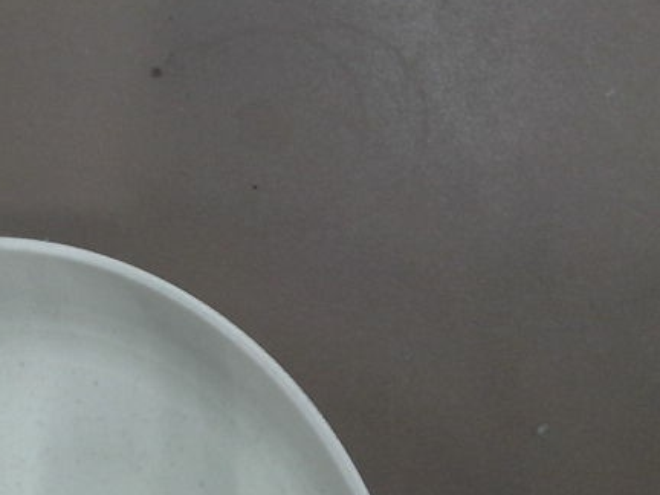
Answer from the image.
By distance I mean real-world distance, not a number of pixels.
The segment joining the spot at pixel (653, 375) and the spot at pixel (265, 390) has a length of 0.091 m.
The front-to-back separation from the spot at pixel (653, 375) back to the spot at pixel (124, 72) is 0.029 m.
Seen from the camera, the spot at pixel (544, 272) lies at a depth of 0.174 m.
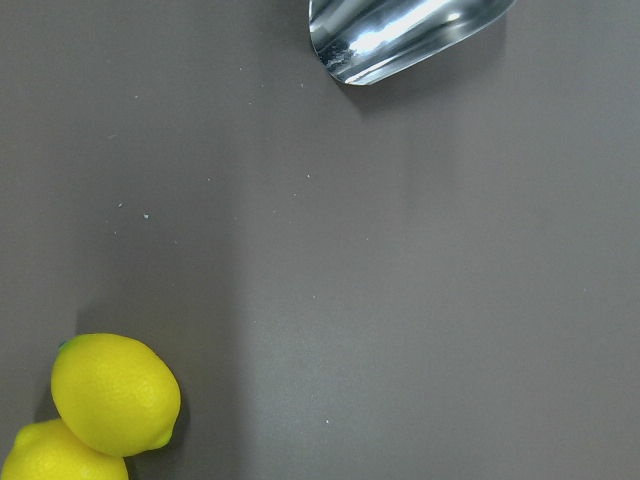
The segment joining the spot at pixel (179, 276) and the spot at pixel (15, 394) has a length of 0.150 m.
Seen from the camera, the spot at pixel (236, 375) lies at a depth of 0.339 m.
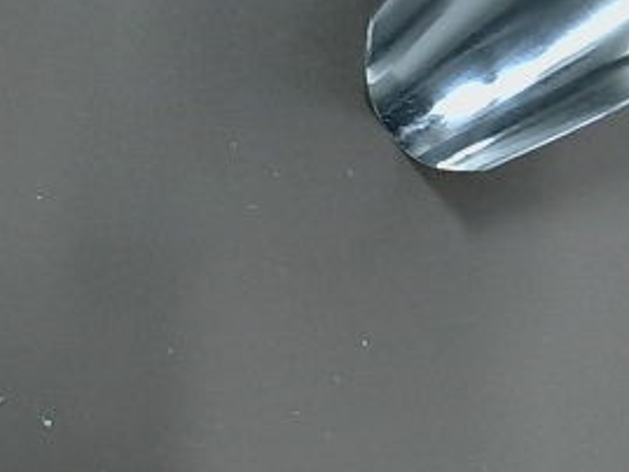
The segment joining the spot at pixel (595, 300) and the spot at pixel (270, 431) has a length of 0.125 m.
Seen from the camera, the spot at pixel (522, 139) lies at a depth of 0.380 m.
